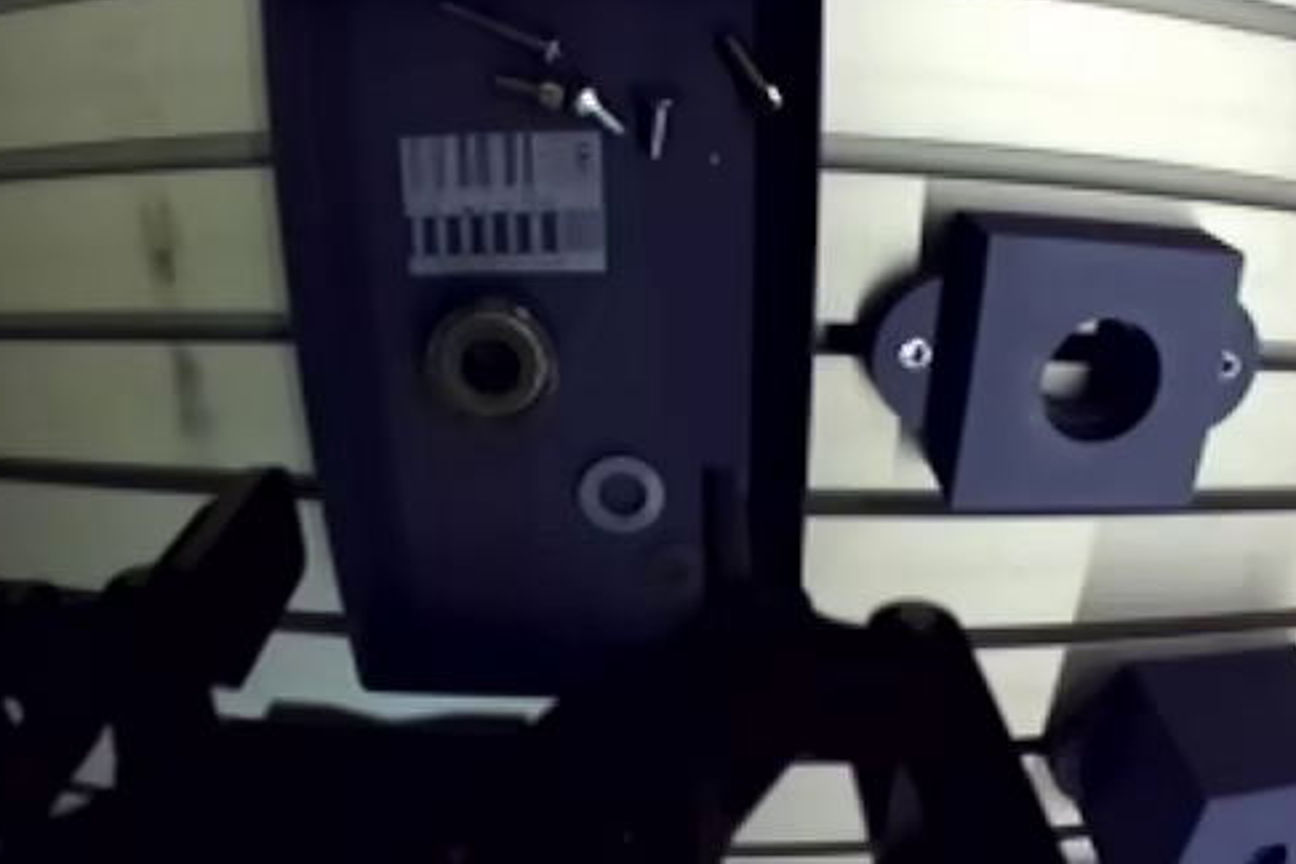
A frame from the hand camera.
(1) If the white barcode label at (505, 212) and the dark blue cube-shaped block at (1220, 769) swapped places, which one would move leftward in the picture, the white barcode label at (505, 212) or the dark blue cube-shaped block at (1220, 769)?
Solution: The dark blue cube-shaped block.
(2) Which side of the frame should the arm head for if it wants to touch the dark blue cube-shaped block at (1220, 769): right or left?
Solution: Right.
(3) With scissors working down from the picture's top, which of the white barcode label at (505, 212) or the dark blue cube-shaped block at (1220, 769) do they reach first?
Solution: The white barcode label.
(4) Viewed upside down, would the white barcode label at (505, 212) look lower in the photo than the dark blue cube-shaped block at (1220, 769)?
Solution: Yes.
